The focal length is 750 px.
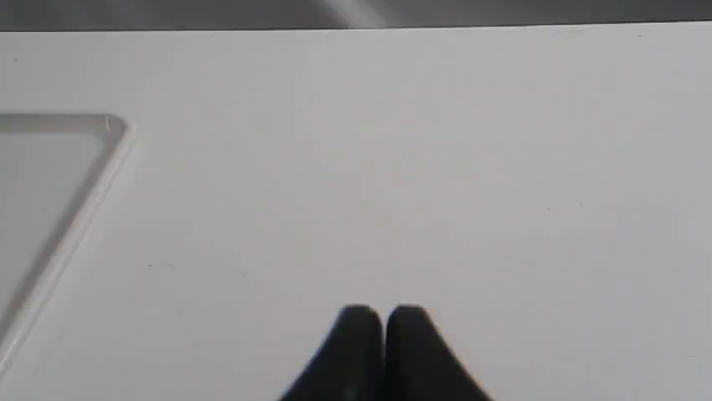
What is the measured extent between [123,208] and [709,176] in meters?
0.37

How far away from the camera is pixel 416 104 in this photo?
56.9 centimetres

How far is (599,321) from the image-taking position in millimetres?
378

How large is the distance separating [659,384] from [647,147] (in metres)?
0.23

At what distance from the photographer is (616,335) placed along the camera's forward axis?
14.58 inches

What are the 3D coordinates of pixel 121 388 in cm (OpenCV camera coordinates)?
(-10.6, 8.5, 34.4)

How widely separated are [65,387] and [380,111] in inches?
11.91

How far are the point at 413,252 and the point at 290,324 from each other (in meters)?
0.09

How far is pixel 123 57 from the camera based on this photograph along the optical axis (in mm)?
625

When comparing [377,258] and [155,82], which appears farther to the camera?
[155,82]

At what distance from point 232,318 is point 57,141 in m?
0.22

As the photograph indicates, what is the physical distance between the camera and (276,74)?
608 millimetres

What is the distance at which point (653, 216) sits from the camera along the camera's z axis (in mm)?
454

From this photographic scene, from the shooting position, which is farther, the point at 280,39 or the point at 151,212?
the point at 280,39

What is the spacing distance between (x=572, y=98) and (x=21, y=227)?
1.307 ft

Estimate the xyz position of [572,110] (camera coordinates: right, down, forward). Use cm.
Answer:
(16.4, -6.8, 56.5)

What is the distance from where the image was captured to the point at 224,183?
47.6 centimetres

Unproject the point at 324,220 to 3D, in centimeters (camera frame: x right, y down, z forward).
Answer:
(-1.9, 1.2, 44.8)

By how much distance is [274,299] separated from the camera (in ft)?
1.28

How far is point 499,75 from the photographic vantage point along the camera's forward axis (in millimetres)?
615

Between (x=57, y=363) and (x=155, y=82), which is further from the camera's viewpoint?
(x=155, y=82)
